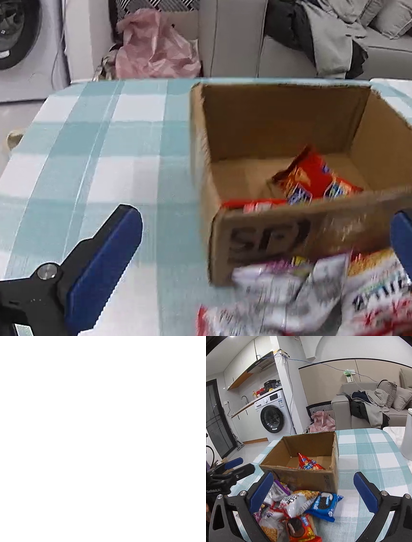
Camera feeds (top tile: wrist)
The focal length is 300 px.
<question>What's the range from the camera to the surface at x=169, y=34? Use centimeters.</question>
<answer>Approximately 158.6cm.</answer>
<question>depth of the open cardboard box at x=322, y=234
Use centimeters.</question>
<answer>Approximately 19.3cm.</answer>
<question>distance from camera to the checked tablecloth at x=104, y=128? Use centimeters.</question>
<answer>Approximately 40.2cm.</answer>
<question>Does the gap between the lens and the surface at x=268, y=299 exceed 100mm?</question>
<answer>Yep.</answer>
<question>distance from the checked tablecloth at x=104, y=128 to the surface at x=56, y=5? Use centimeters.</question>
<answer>Approximately 101.1cm.</answer>
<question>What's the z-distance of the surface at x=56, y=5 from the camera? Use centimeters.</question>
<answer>Approximately 102.5cm.</answer>
